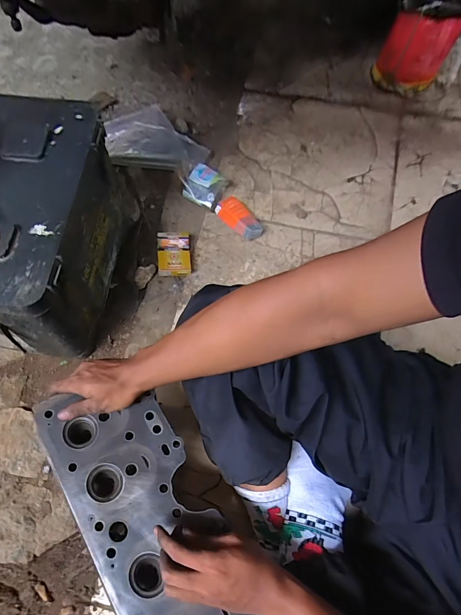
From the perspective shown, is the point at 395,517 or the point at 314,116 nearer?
the point at 395,517

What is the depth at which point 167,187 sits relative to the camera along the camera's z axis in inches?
33.98

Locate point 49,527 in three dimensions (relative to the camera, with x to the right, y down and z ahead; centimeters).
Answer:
(-30.0, 36.4, 42.9)

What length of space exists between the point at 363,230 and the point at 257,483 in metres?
0.584

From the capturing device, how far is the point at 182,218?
815mm

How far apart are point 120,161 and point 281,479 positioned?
771 mm

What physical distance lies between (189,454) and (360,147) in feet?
2.732

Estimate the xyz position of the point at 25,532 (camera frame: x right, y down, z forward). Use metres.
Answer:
(-0.336, 0.365, 0.416)

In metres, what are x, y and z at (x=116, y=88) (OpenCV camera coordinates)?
(-0.324, -0.551, 1.006)

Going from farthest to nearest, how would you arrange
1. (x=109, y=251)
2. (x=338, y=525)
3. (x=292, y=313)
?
(x=109, y=251) → (x=338, y=525) → (x=292, y=313)

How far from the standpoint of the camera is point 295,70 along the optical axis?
1.019 meters

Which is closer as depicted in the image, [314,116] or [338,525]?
[338,525]

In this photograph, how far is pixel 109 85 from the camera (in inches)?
39.48

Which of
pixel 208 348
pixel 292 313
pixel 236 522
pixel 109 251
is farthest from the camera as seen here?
pixel 109 251

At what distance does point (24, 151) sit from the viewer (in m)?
0.540

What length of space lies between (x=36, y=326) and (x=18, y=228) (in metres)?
0.142

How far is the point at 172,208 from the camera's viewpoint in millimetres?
820

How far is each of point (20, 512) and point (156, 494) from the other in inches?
10.50

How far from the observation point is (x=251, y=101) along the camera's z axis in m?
1.028

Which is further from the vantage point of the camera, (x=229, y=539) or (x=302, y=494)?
(x=302, y=494)

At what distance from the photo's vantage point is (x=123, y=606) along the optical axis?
30.6 cm

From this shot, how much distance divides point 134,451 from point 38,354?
345 mm

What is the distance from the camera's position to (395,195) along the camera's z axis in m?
0.869
